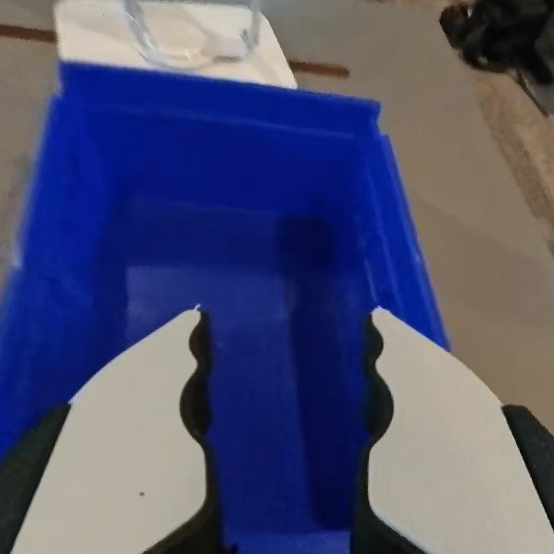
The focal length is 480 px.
<question>Could you estimate how far the surface at x=310, y=112 is from the camera? Round it.</question>
<answer>About 0.36m from the camera.</answer>
<question>Using depth, how far is the surface at x=63, y=503 from the surface at x=262, y=229? Round it.</question>
<answer>My estimate is 0.35m.</answer>
<question>How far away does the surface at x=262, y=229 sit from the point where this was shot? Round it.</question>
<answer>Estimated at 0.41m.</answer>
